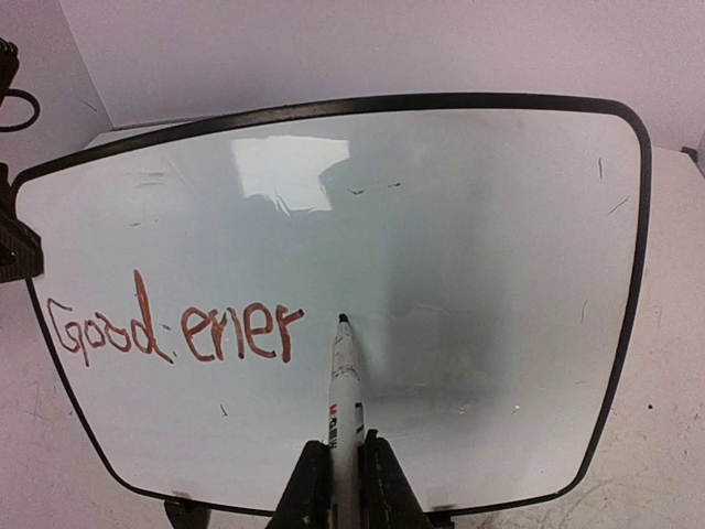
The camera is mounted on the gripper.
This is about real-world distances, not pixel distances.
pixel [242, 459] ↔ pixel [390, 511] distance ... 14 cm
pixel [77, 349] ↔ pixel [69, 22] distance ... 80 cm
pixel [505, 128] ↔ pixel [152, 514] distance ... 31 cm
